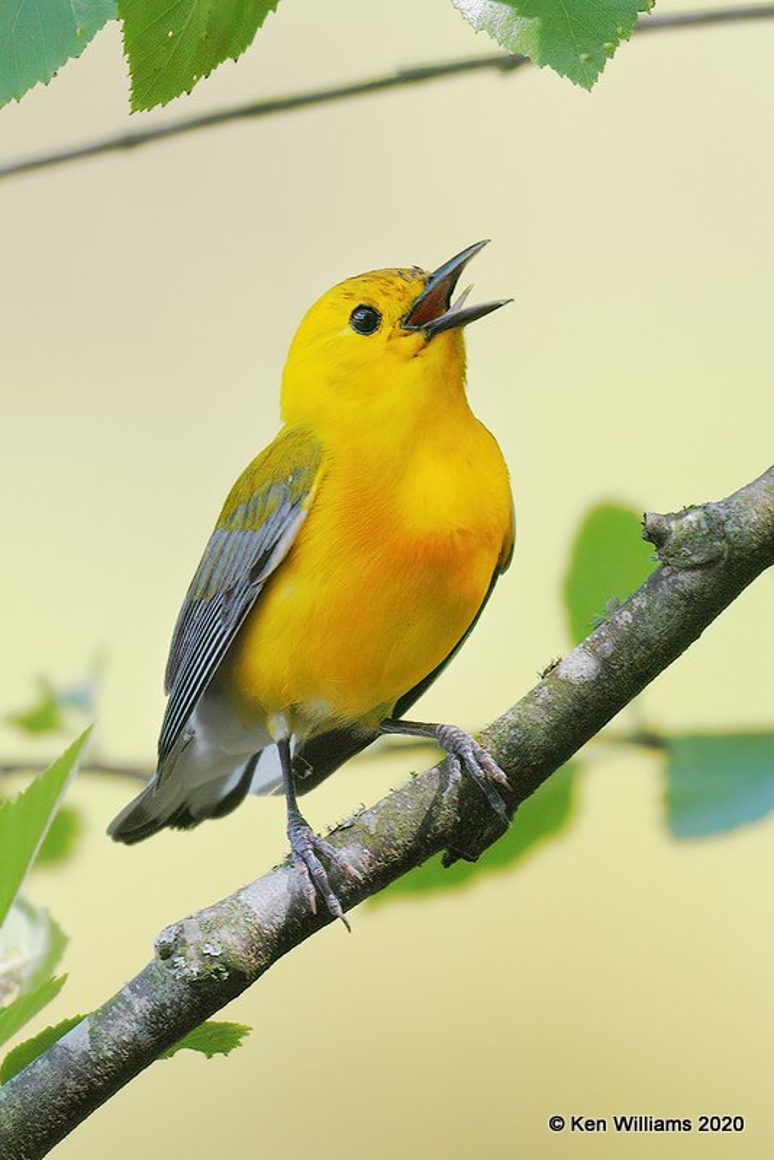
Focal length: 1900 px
sensor-to-surface at <367, 612> distance: 36.7 centimetres
sensor-to-bird perched on branch distance: 37.2 centimetres
sensor-to-surface at <364, 529> distance: 36.9 centimetres
sensor-to-surface at <416, 833> distance: 29.5 centimetres
sensor-to-surface at <23, 817> distance: 22.2 centimetres
